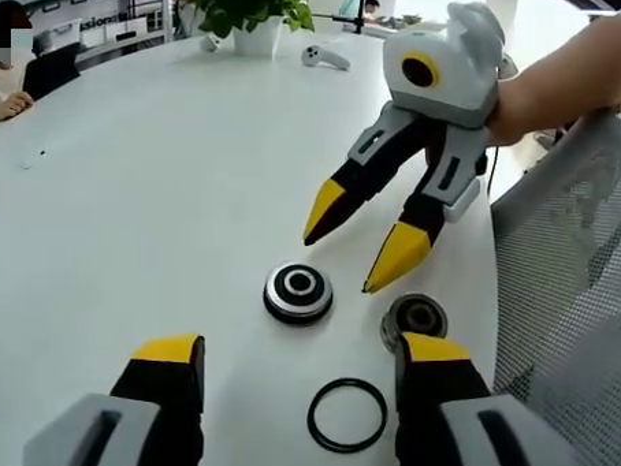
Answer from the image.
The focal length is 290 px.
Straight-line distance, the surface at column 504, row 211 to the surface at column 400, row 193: 13.8 cm.
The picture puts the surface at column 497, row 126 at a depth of 18.8 cm.
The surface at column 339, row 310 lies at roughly 19.0 cm from the camera.
